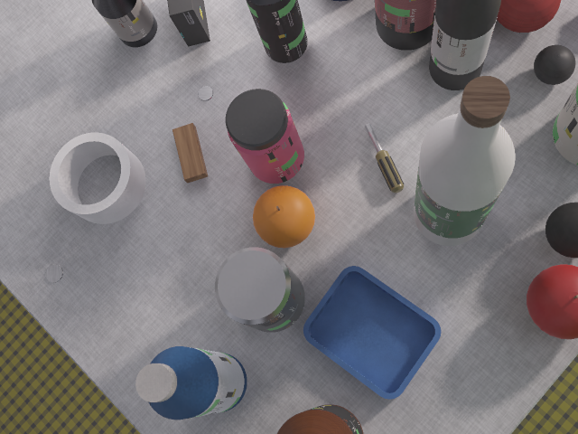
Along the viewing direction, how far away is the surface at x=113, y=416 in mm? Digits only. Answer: 1613
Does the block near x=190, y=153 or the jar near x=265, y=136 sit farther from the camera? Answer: block
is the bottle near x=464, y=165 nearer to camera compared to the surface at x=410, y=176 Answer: yes
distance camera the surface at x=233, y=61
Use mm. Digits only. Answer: 797
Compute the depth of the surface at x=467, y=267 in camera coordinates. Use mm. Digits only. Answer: 693
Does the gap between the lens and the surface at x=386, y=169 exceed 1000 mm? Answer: no
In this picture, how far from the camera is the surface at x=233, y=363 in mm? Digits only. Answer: 667
